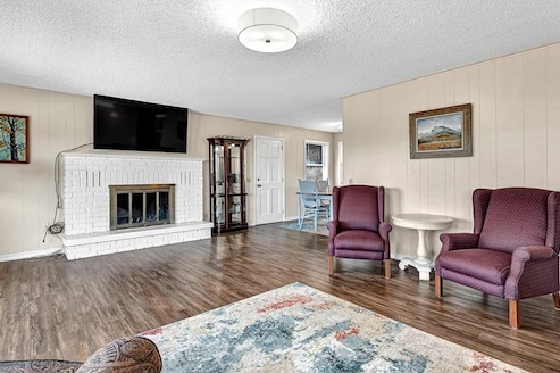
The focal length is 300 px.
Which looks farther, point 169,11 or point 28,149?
point 28,149

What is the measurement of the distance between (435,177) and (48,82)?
5.17 meters

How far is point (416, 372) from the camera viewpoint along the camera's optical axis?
173 cm

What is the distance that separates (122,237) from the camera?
4640 mm

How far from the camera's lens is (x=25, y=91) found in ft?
14.1

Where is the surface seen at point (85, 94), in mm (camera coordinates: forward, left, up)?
(4701, 2984, 1412)

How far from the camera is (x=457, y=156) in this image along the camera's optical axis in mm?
3528

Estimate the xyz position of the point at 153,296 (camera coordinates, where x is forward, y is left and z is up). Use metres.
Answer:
(2.95, 1.21, -1.05)

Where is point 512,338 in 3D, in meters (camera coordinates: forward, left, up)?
(2.10, -1.63, -1.06)

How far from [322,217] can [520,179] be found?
5050 mm

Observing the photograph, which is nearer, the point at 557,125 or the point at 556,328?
the point at 556,328

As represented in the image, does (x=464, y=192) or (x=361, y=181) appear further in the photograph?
(x=361, y=181)

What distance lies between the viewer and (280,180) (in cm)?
741

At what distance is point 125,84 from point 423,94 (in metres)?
3.96

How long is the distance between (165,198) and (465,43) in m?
4.91

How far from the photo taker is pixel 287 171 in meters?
7.60

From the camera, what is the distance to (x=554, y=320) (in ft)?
7.76

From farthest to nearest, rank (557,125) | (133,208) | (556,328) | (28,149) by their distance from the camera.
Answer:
(133,208) → (28,149) → (557,125) → (556,328)

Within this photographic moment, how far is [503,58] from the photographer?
3.15 m

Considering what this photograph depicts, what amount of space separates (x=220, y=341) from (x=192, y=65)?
2.86 m

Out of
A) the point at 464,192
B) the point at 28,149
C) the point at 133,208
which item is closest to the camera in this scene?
the point at 464,192

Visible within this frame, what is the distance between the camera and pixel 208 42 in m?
2.87

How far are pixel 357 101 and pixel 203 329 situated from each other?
380cm
